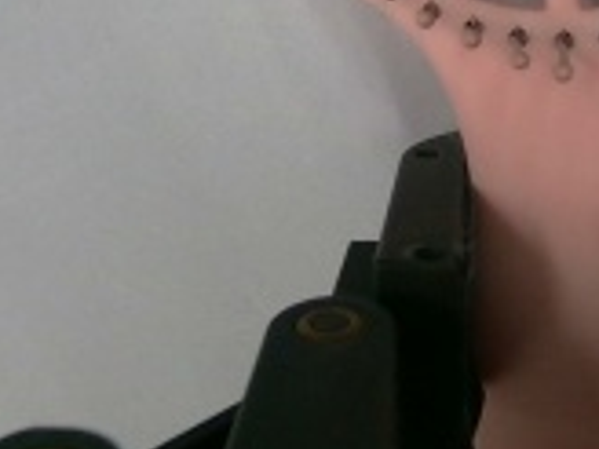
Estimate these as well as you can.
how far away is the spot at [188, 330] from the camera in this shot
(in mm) 120
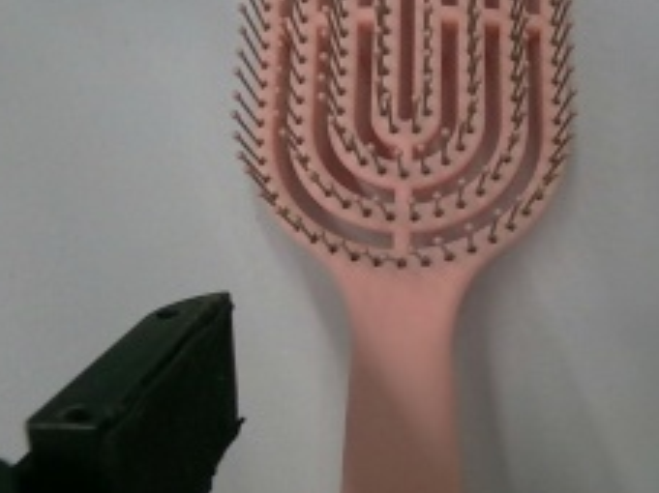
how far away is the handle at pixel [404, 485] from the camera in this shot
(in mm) 116
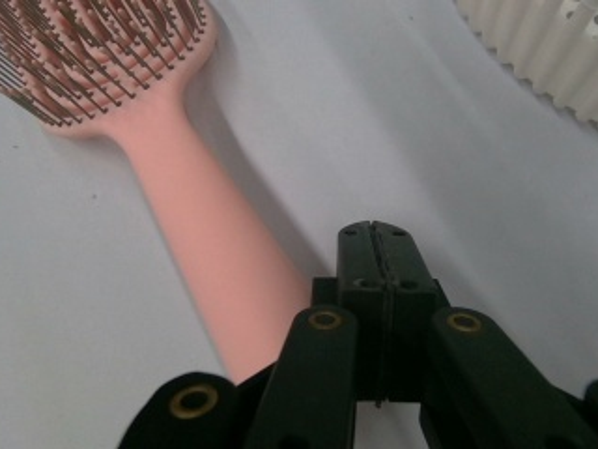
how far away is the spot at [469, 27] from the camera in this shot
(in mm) 135
